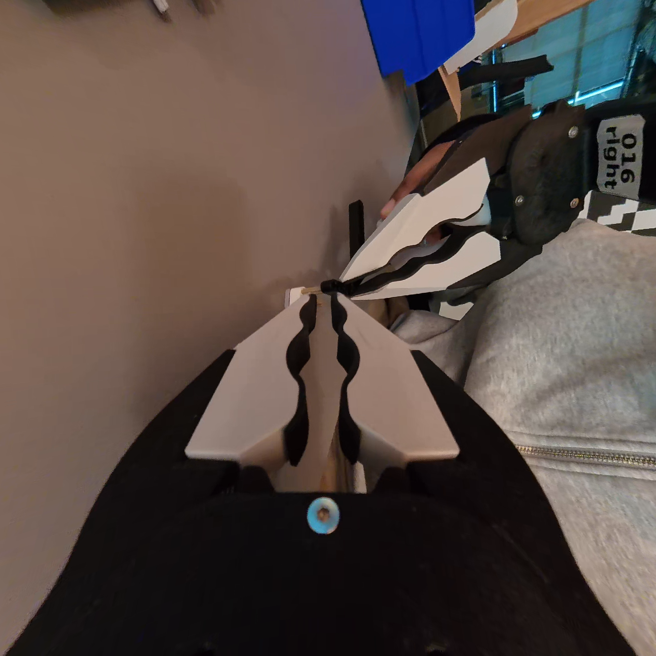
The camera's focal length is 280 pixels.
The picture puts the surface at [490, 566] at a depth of 0.044 m.
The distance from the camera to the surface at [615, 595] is 0.174 m.
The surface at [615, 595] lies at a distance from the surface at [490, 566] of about 0.241 m.
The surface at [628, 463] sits 0.194 m from the camera.
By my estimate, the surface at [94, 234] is 0.094 m from the camera.
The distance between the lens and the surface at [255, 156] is 0.159 m.
